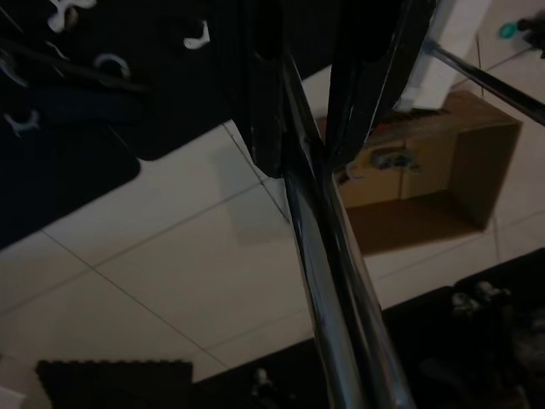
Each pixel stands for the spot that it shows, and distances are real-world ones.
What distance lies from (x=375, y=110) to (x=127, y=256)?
0.878 meters

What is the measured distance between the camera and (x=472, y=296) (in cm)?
111.8

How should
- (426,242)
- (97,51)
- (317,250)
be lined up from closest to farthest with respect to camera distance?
(317,250)
(97,51)
(426,242)

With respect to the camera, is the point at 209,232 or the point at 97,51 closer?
the point at 97,51

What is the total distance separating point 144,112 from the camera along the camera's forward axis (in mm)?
621

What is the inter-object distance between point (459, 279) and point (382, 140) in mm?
778

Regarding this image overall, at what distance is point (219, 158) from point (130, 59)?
0.812ft

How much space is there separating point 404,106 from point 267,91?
2.201ft

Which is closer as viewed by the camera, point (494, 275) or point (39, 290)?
point (39, 290)

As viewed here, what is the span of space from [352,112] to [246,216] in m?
0.754

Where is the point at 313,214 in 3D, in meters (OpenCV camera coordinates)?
(0.011, 0.001, 0.089)

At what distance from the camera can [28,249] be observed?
0.797 m

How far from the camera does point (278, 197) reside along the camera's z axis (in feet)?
2.632

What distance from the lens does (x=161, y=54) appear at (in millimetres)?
577

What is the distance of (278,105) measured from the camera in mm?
72

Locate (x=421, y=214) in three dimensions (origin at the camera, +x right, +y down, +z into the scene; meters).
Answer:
(0.347, 0.012, 0.787)

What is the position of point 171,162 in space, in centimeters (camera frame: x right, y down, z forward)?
(-21.5, -10.0, 71.2)

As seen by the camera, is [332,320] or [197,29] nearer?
[332,320]

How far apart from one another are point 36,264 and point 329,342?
0.963 m

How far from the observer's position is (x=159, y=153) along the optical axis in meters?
0.695

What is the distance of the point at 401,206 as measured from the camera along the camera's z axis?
0.812 metres

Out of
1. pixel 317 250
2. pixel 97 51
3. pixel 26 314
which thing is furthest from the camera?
pixel 26 314

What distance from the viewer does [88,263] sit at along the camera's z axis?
0.843 meters
